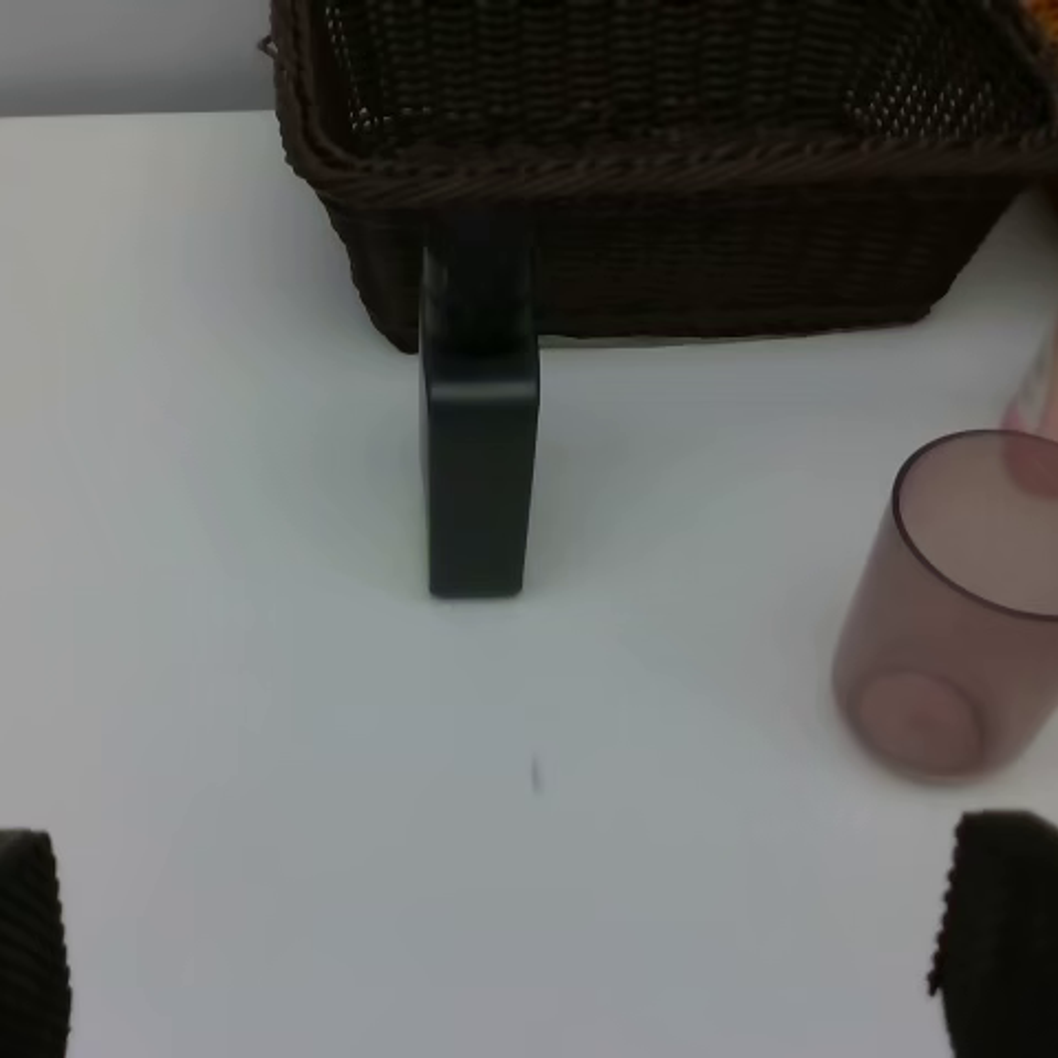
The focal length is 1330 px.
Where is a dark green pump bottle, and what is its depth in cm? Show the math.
Location: (479, 450)
Opposite edges: (424, 405), (538, 405)
Apparent size = 538 - 424 = 114 px
Physical size ≈ 3.4 cm
Depth = focal length · physical size / apparent size = 1330 · 3.4 / 114 = 39.7 cm
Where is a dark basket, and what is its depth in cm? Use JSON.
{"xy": [673, 157], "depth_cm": 46.9}
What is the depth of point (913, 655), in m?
0.38
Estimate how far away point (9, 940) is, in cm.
10.8
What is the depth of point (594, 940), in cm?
38.8
